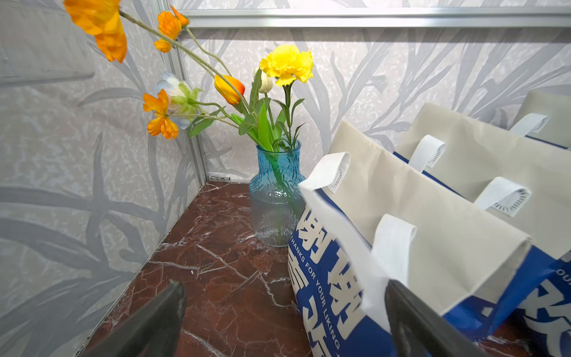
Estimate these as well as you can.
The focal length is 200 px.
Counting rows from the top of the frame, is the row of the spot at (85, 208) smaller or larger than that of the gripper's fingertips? The row number is smaller for the spot at (85, 208).
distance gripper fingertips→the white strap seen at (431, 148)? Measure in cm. 27.0 cm away.
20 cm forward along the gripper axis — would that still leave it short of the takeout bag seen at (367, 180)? no
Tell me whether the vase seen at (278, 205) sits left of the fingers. yes
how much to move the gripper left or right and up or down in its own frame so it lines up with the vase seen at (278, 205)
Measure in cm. Go 1.1 cm left and 12.5 cm down.
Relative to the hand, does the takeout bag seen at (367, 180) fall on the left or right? Right, I think.
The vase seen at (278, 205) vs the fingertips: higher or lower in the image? In the image, the vase seen at (278, 205) appears higher than the fingertips.
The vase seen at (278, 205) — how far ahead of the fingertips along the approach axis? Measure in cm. 25.2 cm.
